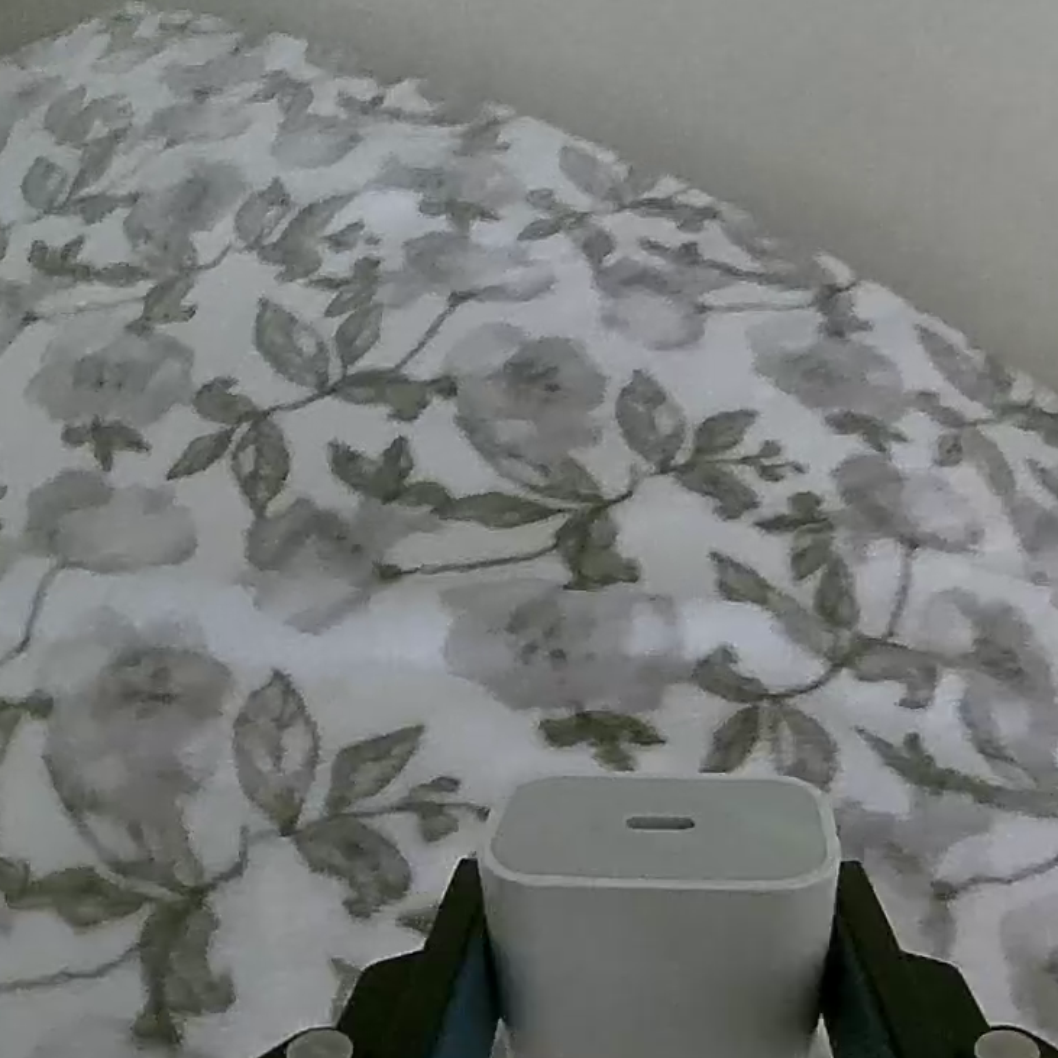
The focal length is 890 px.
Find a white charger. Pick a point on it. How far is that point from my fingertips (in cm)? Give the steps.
Where the fingertips would meet: pixel (651, 891), depth ~ 13.1 cm
White charger: pixel (660, 940), depth ~ 9.8 cm
Forward = object depth - fingertip depth = 9.8 - 13.1 = -3.3 cm
Right of the fingertips ~ 0.1 cm
Down from the fingertips ~ -0.3 cm
Total distance = sqrt(forward**2 + right**2 + down**2) = sqrt((-3.3)**2 + 0.1**2 + (-0.3)**2) = 3.3 cm
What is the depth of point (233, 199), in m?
0.351
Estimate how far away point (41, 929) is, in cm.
19.4
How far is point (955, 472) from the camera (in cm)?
37.0
